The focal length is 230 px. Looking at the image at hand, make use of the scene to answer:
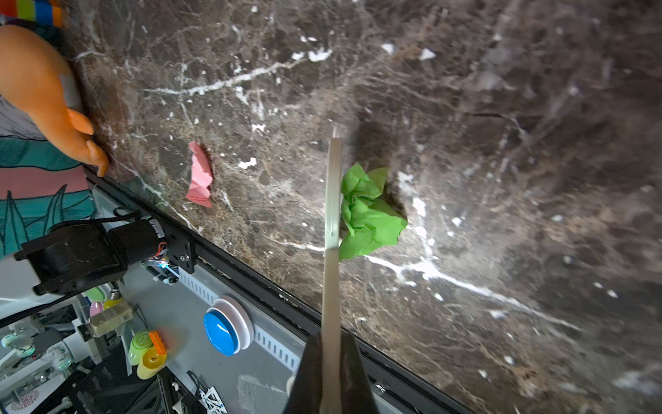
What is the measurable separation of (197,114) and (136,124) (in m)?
0.167

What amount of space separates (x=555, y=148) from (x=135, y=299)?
0.860 meters

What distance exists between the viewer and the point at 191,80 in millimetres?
278

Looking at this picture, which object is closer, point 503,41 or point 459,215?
point 503,41

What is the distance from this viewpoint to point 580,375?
165 millimetres

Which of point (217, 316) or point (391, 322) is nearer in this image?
point (391, 322)

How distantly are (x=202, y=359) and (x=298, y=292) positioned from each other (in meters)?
0.382

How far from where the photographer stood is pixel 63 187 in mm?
534

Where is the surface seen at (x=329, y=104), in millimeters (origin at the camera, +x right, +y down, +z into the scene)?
(1, -90, 201)

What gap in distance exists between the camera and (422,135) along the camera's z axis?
0.564 ft

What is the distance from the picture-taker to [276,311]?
0.333 metres

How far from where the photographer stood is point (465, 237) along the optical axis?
177mm

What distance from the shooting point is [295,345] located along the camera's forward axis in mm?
319

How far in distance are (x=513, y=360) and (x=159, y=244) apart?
0.495 metres

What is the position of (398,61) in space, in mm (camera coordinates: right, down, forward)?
(50, -103, 166)

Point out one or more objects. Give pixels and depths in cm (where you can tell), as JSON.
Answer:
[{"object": "bench", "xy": [501, 178], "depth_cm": 15.6}, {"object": "pink scrap", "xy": [200, 175], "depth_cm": 31.4}, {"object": "brush", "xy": [331, 214]}, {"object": "green scrap", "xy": [369, 211], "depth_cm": 18.2}]

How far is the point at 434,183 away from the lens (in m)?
0.177

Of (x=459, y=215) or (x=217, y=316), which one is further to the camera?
(x=217, y=316)
